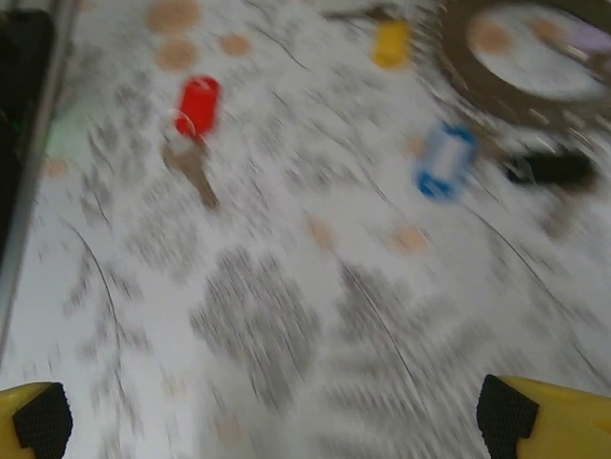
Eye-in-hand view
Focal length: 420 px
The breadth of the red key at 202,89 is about 0.022 m.
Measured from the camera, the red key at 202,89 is 0.254 m away.
